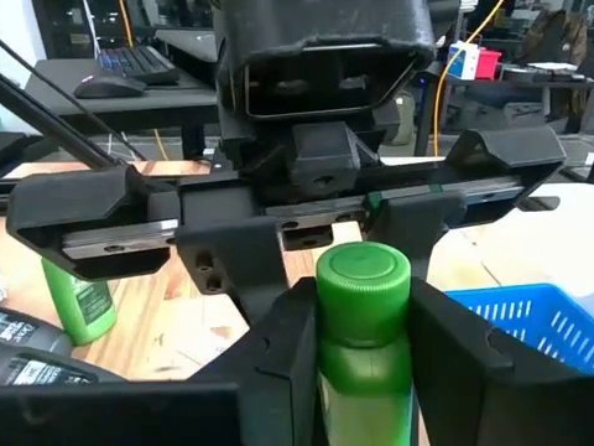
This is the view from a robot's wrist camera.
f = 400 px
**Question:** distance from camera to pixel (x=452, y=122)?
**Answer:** Approximately 3066 mm.

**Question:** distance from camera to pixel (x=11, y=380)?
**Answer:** Approximately 244 mm.

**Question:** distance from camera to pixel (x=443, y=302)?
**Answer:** Approximately 84 mm.

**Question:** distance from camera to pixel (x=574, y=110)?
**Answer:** Approximately 2955 mm.

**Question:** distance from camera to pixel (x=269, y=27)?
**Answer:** Approximately 91 mm.

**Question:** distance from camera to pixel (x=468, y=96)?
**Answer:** Approximately 2954 mm.

